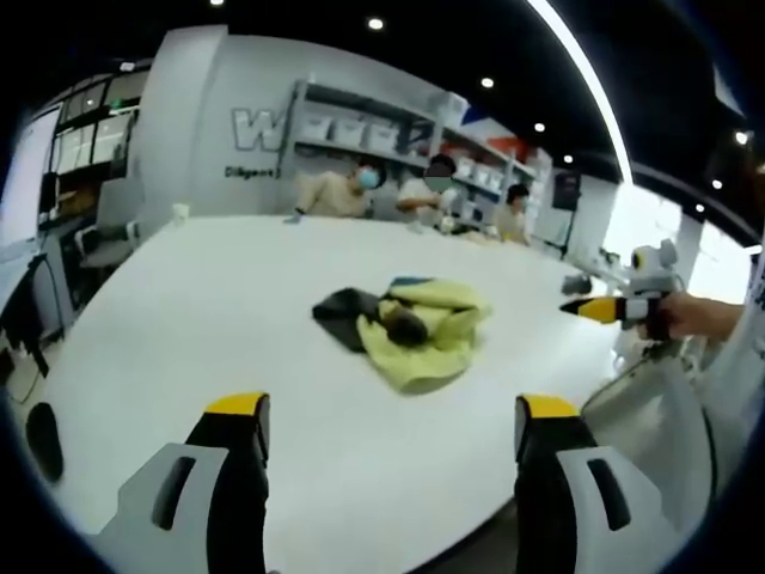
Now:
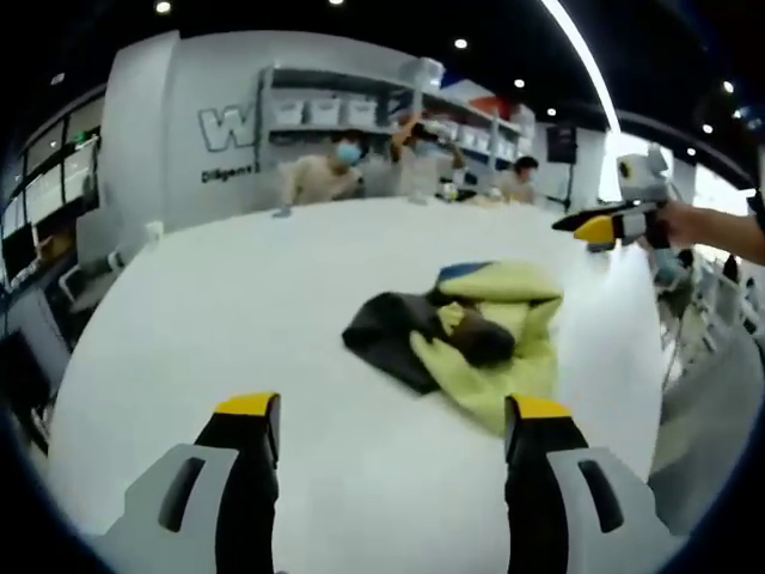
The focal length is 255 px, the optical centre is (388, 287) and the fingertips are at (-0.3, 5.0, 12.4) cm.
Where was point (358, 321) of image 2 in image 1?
[327, 304]
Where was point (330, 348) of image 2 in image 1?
[300, 319]
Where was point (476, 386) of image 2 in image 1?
[392, 355]
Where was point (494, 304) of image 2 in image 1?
[425, 306]
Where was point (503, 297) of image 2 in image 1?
[433, 302]
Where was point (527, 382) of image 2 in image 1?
[436, 362]
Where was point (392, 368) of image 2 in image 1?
[339, 334]
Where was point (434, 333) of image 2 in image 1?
[374, 317]
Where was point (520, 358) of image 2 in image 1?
[436, 348]
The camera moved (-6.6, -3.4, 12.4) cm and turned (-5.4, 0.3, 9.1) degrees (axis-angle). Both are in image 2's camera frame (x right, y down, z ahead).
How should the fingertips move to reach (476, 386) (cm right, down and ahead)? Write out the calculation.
Match in image 1: (392, 355)
Lens distortion: too large to triangulate
Estimated depth ≈ 21.3 cm
Right of the camera ≈ 8.1 cm
Down from the camera ≈ 9.2 cm
From the fingertips = (right, down, depth) − fingertips = (8.1, 9.2, 21.3) − (-0.3, 5.0, 12.4) = (8.4, 4.2, 8.9) cm
Between the fingers? no
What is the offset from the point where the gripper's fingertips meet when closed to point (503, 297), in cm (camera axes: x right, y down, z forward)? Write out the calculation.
Match in image 1: (433, 302)
Lens distortion: too large to triangulate
Estimated depth ≈ 27.2 cm
Right of the camera ≈ 13.2 cm
Down from the camera ≈ 1.1 cm
From the fingertips = (right, down, depth) − fingertips = (13.2, 1.1, 27.2) − (-0.3, 5.0, 12.4) = (13.5, -3.9, 14.8) cm
Between the fingers? no
